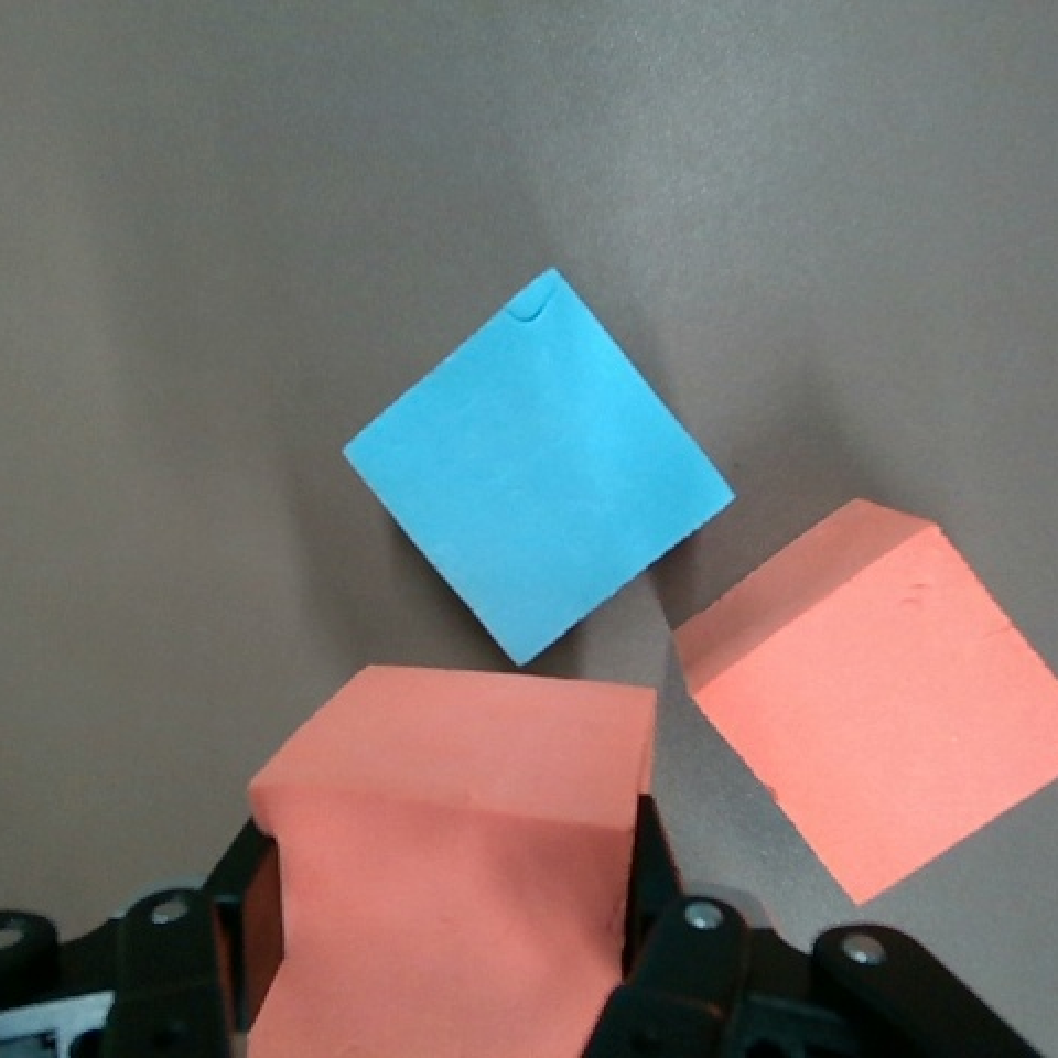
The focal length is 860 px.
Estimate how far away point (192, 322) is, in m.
0.244
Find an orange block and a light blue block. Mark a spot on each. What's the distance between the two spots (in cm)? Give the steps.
Orange block: at (862, 671), depth ≈ 17.6 cm
Light blue block: at (534, 463), depth ≈ 17.8 cm
Difference in the image plane ≈ 8.0 cm
Depth difference = 17.8 - 17.6 = 0.2 cm
Distance = √(difference in the image plane² + depth difference²) = √(8.0² + 0.2²) = 8.0 cm
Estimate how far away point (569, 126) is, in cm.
22.8
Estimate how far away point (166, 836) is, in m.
0.264
